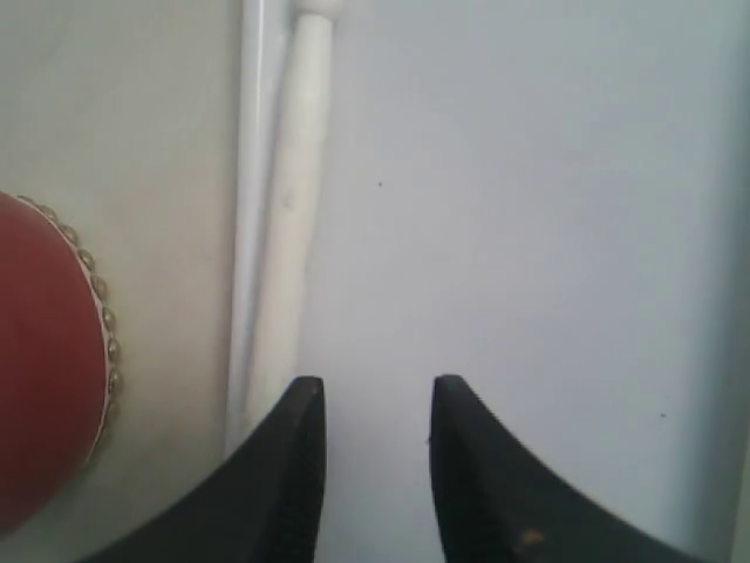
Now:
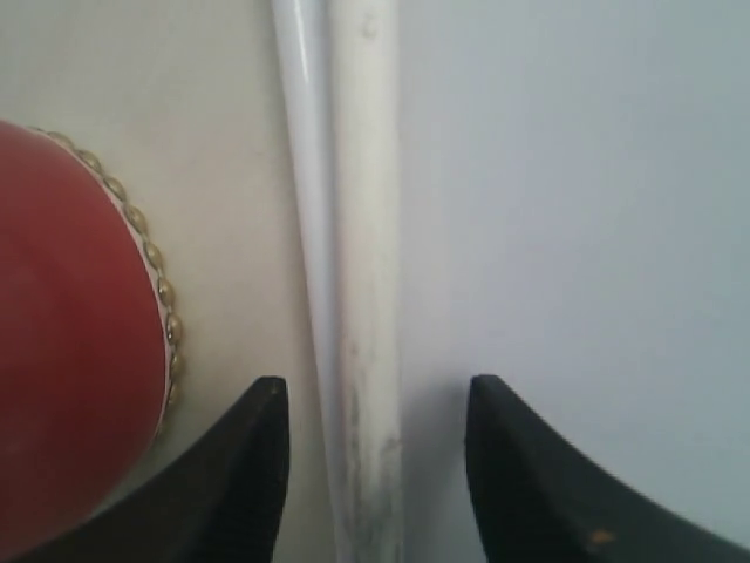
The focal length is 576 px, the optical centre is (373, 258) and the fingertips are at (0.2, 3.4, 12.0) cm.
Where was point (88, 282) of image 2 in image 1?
[56, 338]
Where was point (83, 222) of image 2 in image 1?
[59, 289]
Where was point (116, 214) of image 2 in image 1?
[85, 282]
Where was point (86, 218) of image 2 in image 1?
[62, 286]
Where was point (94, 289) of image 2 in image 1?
[60, 344]
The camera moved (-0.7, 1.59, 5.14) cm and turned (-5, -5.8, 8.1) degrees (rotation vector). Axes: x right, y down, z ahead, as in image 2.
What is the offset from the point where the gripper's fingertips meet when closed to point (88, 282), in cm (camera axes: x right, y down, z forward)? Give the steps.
Match in image 1: (56, 338)
Lens distortion: small
With the camera's turn undone = (56, 338) rotated by (5, 5.8, -8.1) degrees = (141, 322)
Disparity in x = 141 - 88 = 53 px
Pixels from centre = 141 - 373 = -232 px
Depth = (focal length * move right - pixels from centre * move ahead) / disparity = (576 * (-0.7) - (-232) * 5.14) / 53 = (-403.2 - (-1192.48)) / 53 = 789.28 / 53 = 14.9 cm
Right of the camera = (x - centre x) * depth / focal length = (88 - 373) * 14.9 / 576 = -7.4 cm
Down from the camera = (y - centre y) * depth / focal length = (282 - 258) * 14.9 / 576 = 0.6 cm
Offset = (right, down, depth) - fingertips = (-7.4, 0.6, 14.9) - (0.2, 3.4, 12.0) = (-7.6, -2.8, 2.9) cm
Would the fingertips close on that exact spot? no
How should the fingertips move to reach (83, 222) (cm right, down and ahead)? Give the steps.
Match in image 1: (59, 289)
Lens distortion: small
With the camera's turn undone = (59, 289) rotated by (5, 5.8, -8.1) degrees = (135, 276)
Disparity in y = 276 - 222 = 54 px
Pixels from centre = 276 - 258 = 18 px
Depth = (focal length * move down - pixels from centre * move ahead) / disparity = (576 * 1.59 - 18 * 5.14) / 54 = (915.84 - 92.52) / 54 = 823.32 / 54 = 15.2 cm
Right of the camera = (x - centre x) * depth / focal length = (83 - 373) * 15.2 / 576 = -7.7 cm
Down from the camera = (y - centre y) * depth / focal length = (222 - 258) * 15.2 / 576 = -0.9 cm
Offset = (right, down, depth) - fingertips = (-7.7, -0.9, 15.2) - (0.2, 3.4, 12.0) = (-7.9, -4.3, 3.2) cm
Would the fingertips close on that exact spot? no
